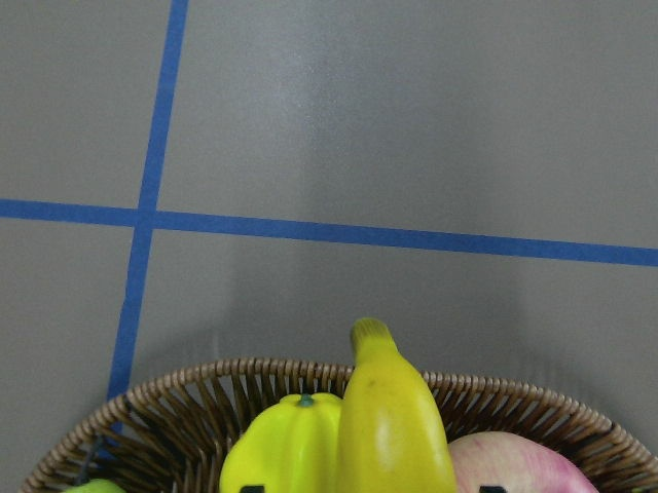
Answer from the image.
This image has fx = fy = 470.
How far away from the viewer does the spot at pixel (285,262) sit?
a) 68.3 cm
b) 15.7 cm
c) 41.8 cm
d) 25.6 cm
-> d
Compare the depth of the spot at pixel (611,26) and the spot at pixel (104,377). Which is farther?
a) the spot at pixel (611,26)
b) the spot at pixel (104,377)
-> a
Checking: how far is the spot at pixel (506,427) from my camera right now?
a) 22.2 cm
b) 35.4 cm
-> a
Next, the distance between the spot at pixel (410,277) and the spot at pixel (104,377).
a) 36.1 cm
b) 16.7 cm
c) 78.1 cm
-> b
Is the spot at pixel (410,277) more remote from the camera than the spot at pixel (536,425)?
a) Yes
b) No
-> a
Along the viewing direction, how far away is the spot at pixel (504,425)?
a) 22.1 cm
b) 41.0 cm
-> a
